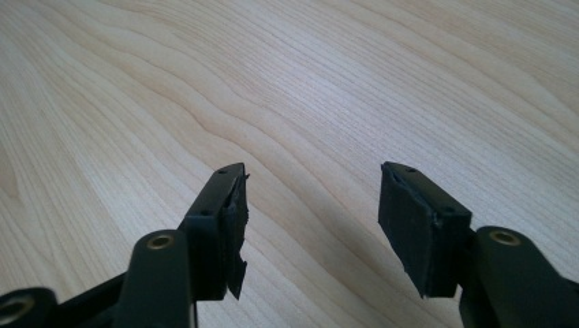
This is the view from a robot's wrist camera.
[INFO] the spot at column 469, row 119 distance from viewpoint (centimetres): 14.5
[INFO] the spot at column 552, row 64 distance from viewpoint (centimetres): 14.6
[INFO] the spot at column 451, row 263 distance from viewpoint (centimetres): 6.8
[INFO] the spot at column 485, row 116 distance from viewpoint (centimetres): 14.4
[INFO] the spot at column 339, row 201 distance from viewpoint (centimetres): 14.2
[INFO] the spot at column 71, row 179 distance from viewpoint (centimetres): 17.3
